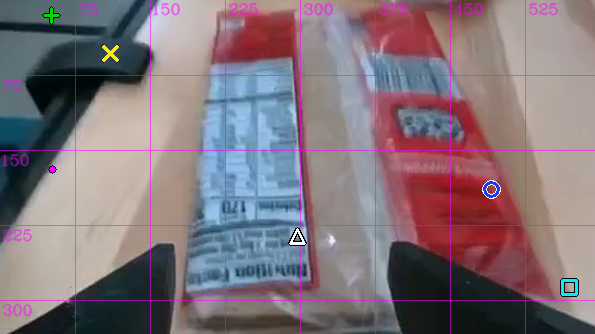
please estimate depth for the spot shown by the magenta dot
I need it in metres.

around 0.172 m

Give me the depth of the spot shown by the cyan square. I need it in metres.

around 0.145 m

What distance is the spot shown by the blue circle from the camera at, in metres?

around 0.158 m

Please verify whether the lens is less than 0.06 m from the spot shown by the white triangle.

no

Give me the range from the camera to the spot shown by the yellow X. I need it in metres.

around 0.216 m

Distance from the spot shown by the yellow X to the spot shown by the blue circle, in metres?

around 0.173 m

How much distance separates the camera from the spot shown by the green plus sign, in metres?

around 1.727 m

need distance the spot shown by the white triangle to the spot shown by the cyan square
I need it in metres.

around 0.080 m

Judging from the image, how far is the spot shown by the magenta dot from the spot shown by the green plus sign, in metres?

around 1.879 m

